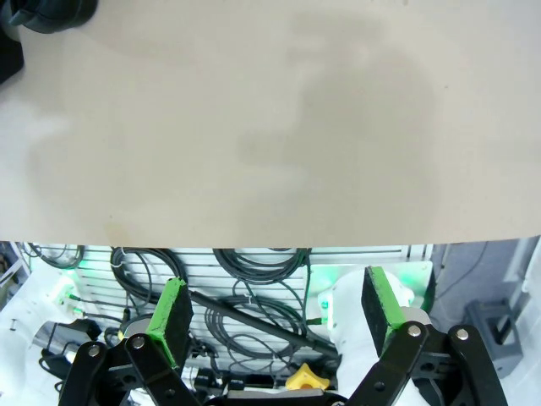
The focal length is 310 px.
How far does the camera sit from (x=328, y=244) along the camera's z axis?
13.83 inches

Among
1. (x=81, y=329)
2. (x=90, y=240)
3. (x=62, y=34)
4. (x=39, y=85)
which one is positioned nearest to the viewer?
(x=62, y=34)

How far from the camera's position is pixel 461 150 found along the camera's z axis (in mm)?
269

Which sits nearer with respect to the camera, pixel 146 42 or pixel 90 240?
pixel 146 42

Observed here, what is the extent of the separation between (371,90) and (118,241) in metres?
0.378

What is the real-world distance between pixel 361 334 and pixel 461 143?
308 mm

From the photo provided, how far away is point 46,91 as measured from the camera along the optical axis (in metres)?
0.298

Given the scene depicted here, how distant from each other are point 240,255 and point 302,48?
1.319 ft

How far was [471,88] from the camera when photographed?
0.236 metres

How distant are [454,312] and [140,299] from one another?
1701 mm

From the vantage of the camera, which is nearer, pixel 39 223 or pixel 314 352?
pixel 39 223

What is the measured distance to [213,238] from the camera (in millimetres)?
372

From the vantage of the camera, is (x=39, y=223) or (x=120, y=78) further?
(x=39, y=223)

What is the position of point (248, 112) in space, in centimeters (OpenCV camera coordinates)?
(-2.2, -9.5, 28.7)

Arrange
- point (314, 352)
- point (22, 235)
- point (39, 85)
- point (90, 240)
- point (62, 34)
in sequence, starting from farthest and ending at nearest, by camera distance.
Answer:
point (314, 352), point (22, 235), point (90, 240), point (39, 85), point (62, 34)

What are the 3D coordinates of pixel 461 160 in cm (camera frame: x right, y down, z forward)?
(19.9, -5.3, 27.4)

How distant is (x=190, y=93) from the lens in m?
0.284

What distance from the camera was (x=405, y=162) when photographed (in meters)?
0.287

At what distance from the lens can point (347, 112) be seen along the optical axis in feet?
0.893

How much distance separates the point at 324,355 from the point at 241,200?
54.0cm

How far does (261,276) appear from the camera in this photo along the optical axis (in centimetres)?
57.3

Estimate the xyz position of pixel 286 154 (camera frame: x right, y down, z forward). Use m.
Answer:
(0.015, -0.057, 0.303)

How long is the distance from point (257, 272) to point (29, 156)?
1.482 feet
